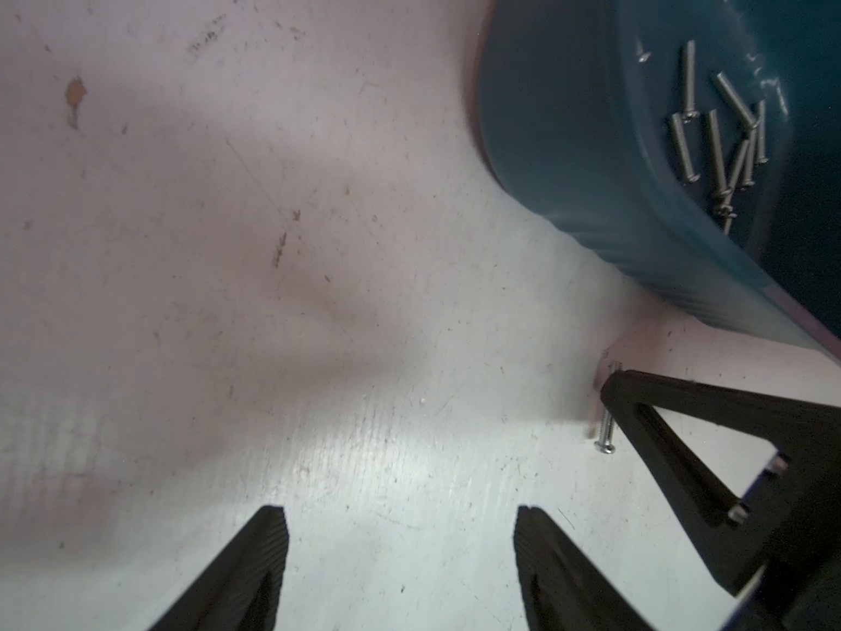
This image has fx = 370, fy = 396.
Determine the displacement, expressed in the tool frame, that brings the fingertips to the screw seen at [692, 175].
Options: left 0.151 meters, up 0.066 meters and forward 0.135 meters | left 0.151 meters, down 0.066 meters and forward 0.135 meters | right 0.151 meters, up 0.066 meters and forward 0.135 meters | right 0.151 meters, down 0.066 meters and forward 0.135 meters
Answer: right 0.151 meters, up 0.066 meters and forward 0.135 meters
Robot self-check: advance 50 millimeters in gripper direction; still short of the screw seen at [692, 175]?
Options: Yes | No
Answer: Yes
